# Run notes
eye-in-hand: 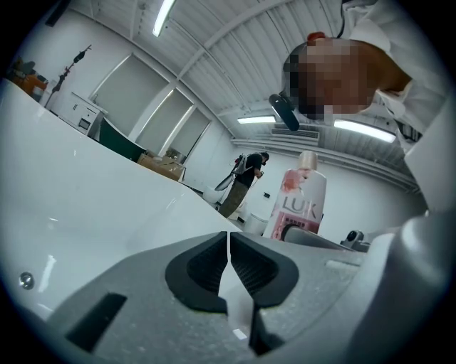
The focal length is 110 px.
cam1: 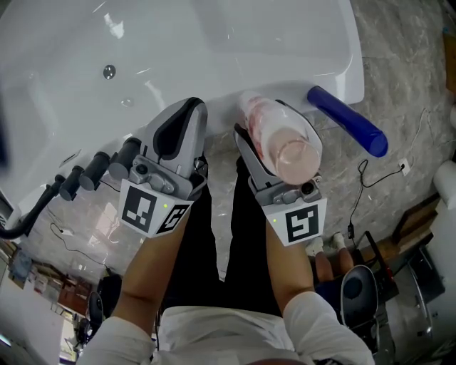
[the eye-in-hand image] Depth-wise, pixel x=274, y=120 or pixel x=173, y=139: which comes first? Pixel x=274, y=120.
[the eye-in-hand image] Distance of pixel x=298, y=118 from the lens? About 6.9 ft.
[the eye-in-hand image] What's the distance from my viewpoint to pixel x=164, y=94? About 7.9 ft.
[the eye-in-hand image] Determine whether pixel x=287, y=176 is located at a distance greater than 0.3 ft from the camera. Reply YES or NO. YES.
